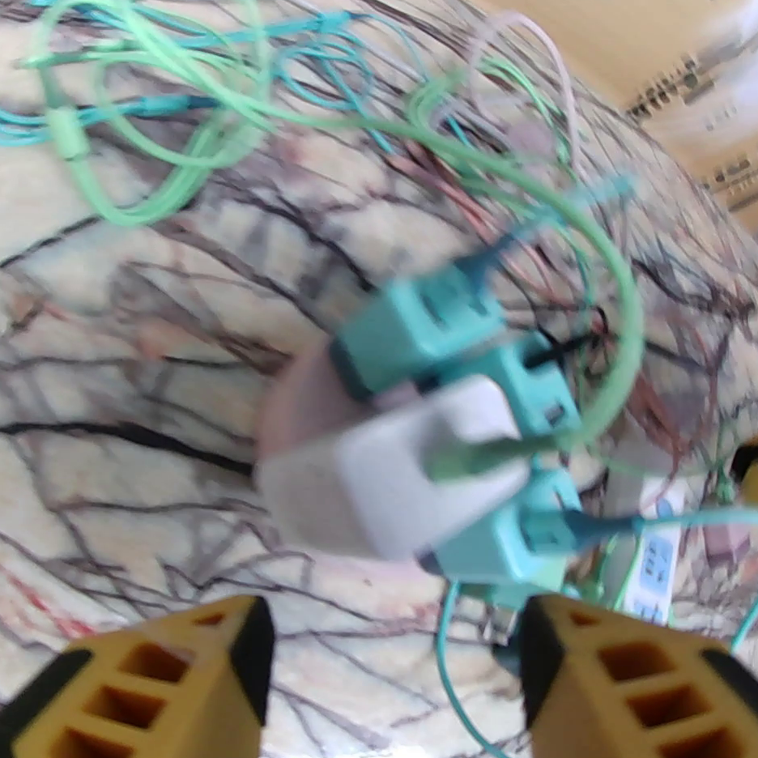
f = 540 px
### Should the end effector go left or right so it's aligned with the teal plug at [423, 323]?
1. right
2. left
1.

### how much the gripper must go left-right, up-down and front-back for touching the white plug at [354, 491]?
0.003 m left, 0.005 m up, 0.026 m forward

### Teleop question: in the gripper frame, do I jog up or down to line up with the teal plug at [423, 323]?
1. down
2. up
2.

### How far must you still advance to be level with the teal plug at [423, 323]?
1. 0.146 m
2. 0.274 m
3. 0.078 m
3.

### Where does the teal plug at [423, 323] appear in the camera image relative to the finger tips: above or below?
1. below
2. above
2.

